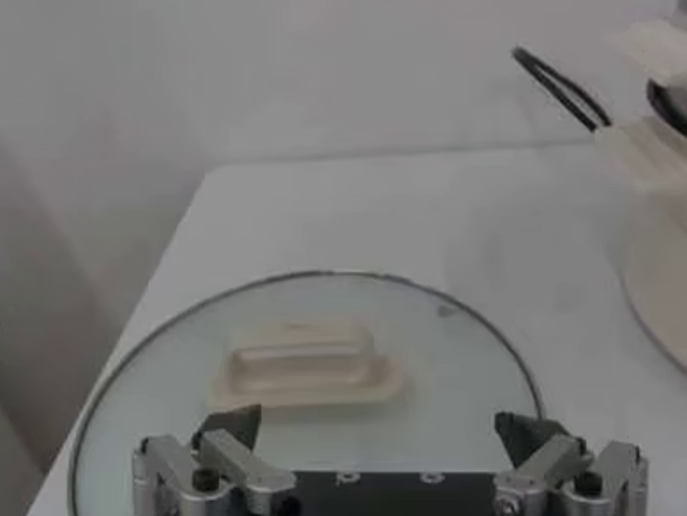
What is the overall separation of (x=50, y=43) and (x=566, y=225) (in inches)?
20.67

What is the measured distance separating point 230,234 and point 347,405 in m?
0.237

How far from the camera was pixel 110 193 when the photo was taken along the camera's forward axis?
0.670 m

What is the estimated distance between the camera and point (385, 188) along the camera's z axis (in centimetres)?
58.9

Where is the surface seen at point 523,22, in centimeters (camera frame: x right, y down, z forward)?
(17.6, -23.0, 57.2)

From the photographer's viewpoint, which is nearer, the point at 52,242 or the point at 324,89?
the point at 324,89

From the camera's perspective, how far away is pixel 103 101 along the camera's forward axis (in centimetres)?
61.3

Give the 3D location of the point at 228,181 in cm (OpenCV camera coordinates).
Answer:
(-12.3, -8.2, 62.7)

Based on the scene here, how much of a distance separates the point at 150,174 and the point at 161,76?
0.112m

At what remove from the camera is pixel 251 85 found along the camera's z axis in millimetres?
606

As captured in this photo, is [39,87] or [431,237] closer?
[431,237]

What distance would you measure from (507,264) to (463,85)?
22.5 cm

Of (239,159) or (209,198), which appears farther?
(239,159)

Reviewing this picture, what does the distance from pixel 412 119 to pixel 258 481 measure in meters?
0.526

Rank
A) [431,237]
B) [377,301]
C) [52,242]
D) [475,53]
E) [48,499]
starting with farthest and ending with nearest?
1. [52,242]
2. [475,53]
3. [431,237]
4. [377,301]
5. [48,499]

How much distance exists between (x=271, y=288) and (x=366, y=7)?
29.6 cm

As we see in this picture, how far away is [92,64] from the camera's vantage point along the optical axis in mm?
593

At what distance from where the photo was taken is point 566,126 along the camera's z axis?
0.632 m

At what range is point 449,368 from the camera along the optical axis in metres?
0.381

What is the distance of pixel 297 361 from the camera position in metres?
0.333

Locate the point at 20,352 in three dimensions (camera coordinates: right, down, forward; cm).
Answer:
(-44.9, 13.1, 80.2)

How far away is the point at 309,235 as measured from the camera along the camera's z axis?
52.8 centimetres

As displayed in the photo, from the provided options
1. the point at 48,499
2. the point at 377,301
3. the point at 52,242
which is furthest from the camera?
the point at 52,242
